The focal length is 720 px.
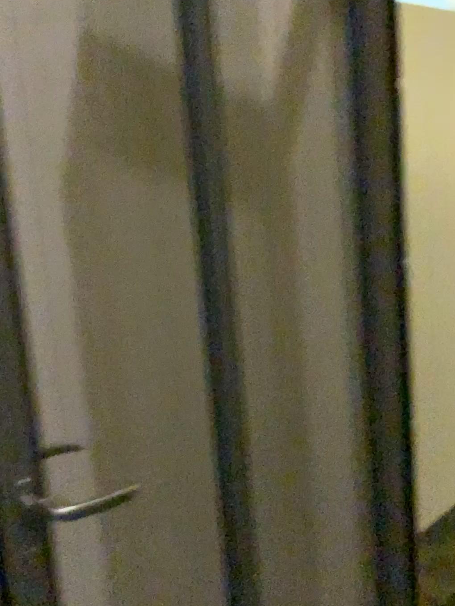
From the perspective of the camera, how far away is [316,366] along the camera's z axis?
163 cm

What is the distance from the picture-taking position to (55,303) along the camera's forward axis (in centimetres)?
147

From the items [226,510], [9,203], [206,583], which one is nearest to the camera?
[226,510]

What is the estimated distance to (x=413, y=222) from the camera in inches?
100

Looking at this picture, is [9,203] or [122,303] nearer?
[122,303]

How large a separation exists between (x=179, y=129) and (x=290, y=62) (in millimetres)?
286

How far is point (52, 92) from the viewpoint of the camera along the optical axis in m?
1.33

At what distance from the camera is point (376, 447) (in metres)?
1.50

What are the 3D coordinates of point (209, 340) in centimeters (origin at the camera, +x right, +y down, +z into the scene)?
(-3, 6, 122)

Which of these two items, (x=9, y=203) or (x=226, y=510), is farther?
(x=9, y=203)

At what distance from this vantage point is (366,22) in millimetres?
1336

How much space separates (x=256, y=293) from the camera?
1.65 metres

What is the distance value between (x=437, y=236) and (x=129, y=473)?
158 centimetres

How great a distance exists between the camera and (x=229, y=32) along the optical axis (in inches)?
59.7

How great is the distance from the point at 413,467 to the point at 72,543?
147 cm

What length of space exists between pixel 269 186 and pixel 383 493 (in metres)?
0.70

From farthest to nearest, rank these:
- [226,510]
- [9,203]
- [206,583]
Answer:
1. [206,583]
2. [9,203]
3. [226,510]

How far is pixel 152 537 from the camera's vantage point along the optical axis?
150 cm

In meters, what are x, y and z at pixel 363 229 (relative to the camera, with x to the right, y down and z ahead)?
(0.26, -0.14, 1.41)

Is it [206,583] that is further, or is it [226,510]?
[206,583]

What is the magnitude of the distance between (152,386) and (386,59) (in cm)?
82

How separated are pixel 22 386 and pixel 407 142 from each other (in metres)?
1.84

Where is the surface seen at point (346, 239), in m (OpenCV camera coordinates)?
(0.24, -0.13, 1.46)
